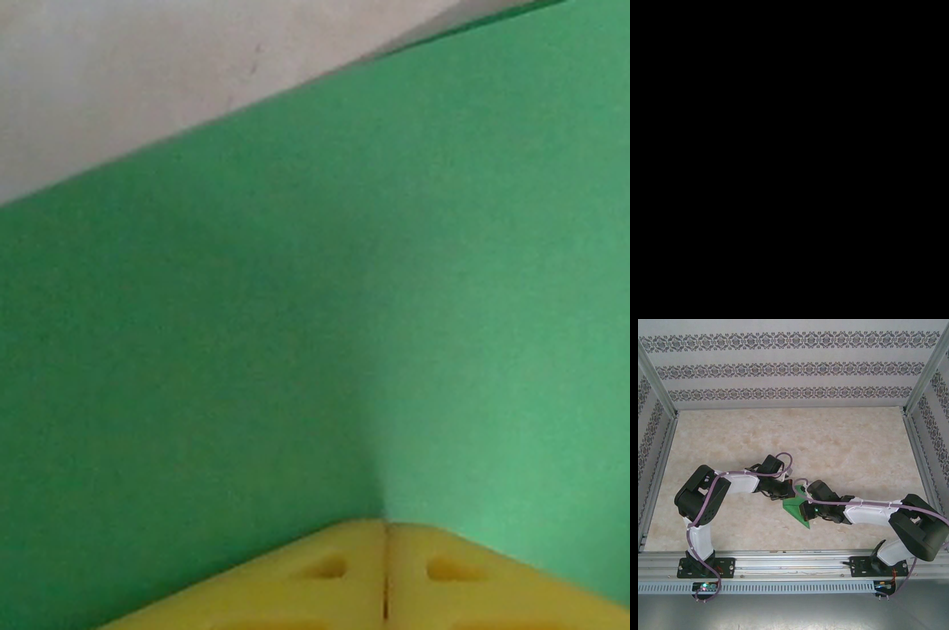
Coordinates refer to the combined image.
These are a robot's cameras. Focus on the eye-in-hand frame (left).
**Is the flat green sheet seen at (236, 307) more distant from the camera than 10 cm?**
nope

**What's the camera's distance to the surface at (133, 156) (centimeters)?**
6.6 cm

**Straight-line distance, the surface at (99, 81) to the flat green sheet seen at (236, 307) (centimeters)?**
2.2 cm

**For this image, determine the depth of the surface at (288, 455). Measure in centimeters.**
8.3 cm

